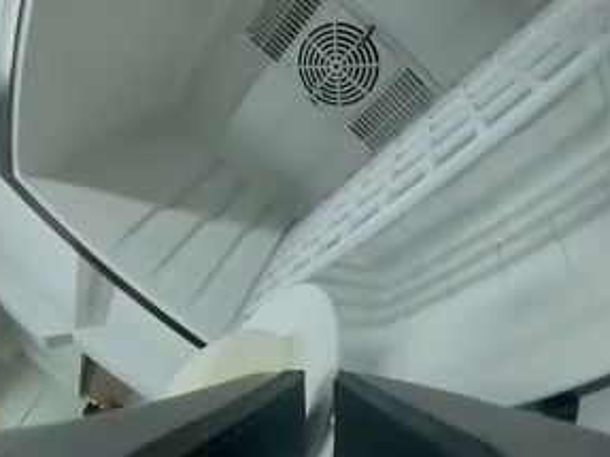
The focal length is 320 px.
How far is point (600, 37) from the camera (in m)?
0.108
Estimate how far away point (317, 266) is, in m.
0.220
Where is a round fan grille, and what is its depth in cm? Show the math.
Position in the image: (334, 64)
Opposite edges: (339, 22), (339, 105)
Span in pixels = 105 - 22 = 83 px
True span ≈ 8.1 cm
Depth = focal length × true span / span in pixels = 320 × 8.1 / 83 = 31.2 cm
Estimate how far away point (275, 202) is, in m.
0.396
